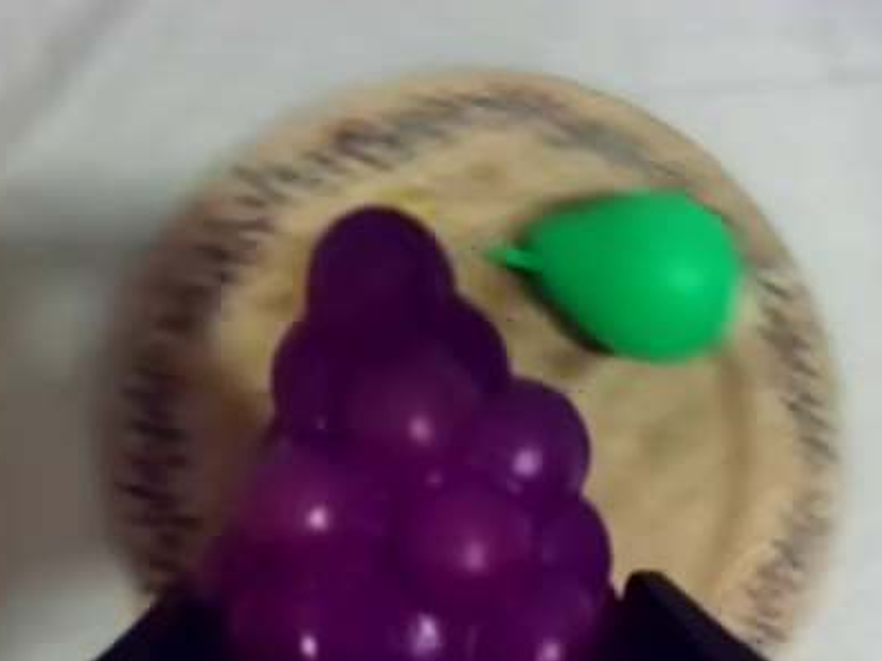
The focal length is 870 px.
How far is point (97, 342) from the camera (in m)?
0.350
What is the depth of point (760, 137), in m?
0.396
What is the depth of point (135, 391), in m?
0.352
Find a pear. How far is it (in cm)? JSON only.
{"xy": [635, 273], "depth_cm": 33.2}
